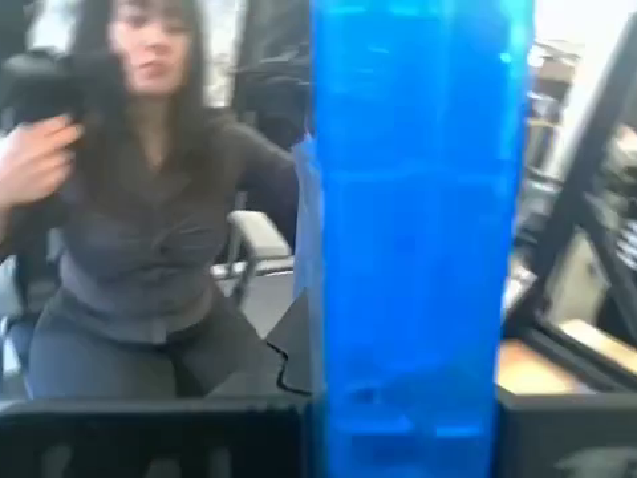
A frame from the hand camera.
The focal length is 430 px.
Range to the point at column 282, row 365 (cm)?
Roughly 6.8cm from the viewpoint.
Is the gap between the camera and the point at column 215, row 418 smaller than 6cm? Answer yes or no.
Yes.
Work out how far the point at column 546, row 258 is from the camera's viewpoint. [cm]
Estimated at 77.7cm.
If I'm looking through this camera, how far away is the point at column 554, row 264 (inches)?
Roughly 30.4in from the viewpoint.
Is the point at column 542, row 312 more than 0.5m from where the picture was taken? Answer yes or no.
Yes.
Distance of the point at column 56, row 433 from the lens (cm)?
Roughly 3.5cm.
